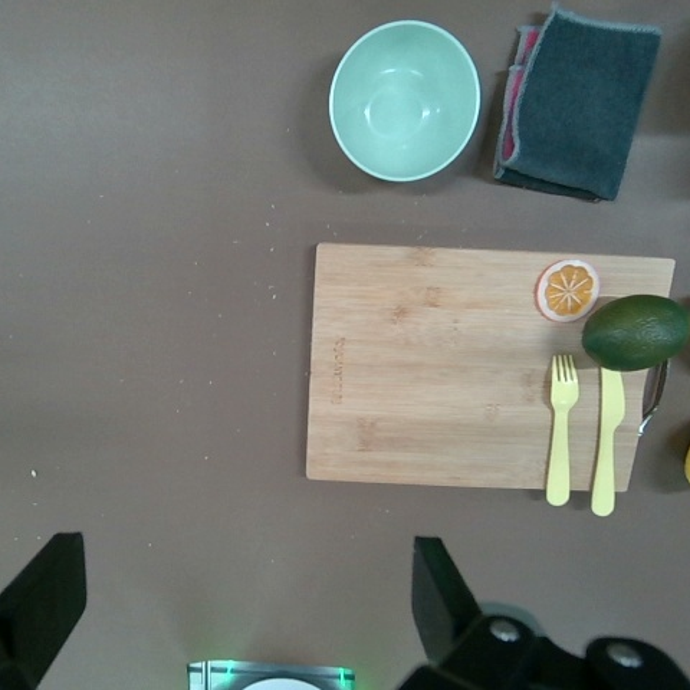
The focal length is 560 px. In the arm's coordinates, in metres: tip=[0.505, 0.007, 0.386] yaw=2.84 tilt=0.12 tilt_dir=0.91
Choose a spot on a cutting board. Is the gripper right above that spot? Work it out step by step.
Cutting board: pixel (433, 351)
Spot straight below the gripper: (292, 318)
Error right in the picture ≈ 0.135 m
Error up in the picture ≈ -0.030 m
Picture right, in the arm's axes = (cos(yaw), sin(yaw)) = (cos(2.84), sin(2.84)) = (-0.955, 0.297)
Picture up, in the arm's axes = (-sin(yaw), cos(yaw)) = (-0.297, -0.955)
Move = error right × picture right + error up × picture up = 0.135 × (-0.955, 0.297) + (-0.030) × (-0.297, -0.955) = (-0.120, 0.069) m
New position = tip + move = (0.505, 0.007) + (-0.120, 0.069) = (0.385, 0.076) m
Length of the move = √((-0.120)² + 0.069²) = 0.138 m
Lined up (within 0.02 m)? 0.138 ≥ 0.02, so no
